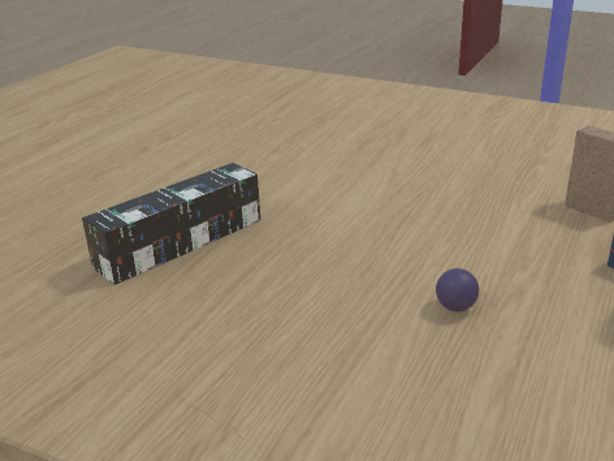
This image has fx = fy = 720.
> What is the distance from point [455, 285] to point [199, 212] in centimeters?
21.7
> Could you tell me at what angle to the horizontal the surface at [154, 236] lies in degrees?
90
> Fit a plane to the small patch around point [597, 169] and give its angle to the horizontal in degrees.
90
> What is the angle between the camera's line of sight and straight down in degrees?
61
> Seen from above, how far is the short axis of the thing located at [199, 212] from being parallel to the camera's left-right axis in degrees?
48
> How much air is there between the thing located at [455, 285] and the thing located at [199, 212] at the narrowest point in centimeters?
18.7
